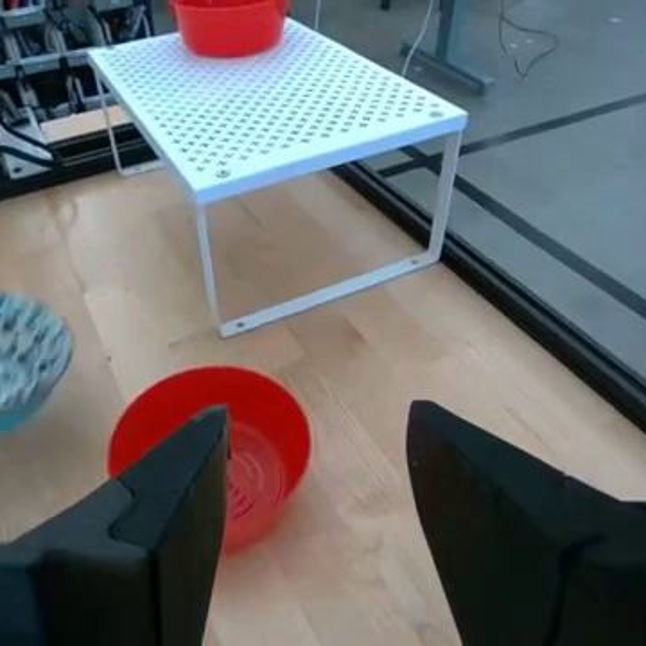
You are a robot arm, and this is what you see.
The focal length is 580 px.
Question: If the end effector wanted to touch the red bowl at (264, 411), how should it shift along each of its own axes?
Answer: 0.7 centimetres left; 12.8 centimetres down; 23.7 centimetres forward

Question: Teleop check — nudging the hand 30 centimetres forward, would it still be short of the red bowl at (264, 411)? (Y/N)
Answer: N

